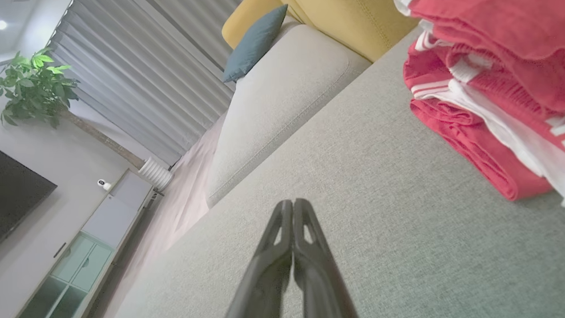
Q1. Quick one: the pleated grey curtain near (x=164, y=55) or the teal pillow near (x=255, y=43), which is farther out from the camera?
A1. The pleated grey curtain

Q2. Which of pixel (x=295, y=126) or the leafy potted plant near (x=33, y=86) is the shorter distance from the camera?
A2. Pixel (x=295, y=126)

Q3. Which has the lower depth value, pixel (x=512, y=176) or pixel (x=152, y=8)?
A3. Pixel (x=512, y=176)

Q4. Checking: how far is pixel (x=395, y=23) from my camera right now? I need it in m.
A4. 0.52 m

Q5. what depth is pixel (x=323, y=16) at
I need it in m.
A5. 0.83 m

Q6. In this picture, how far from the camera is pixel (x=184, y=119)? I need it in m.
A6. 4.02 m

Q7. At what distance from the camera does pixel (x=215, y=6) appear? I need it in m.
A7. 3.43 m

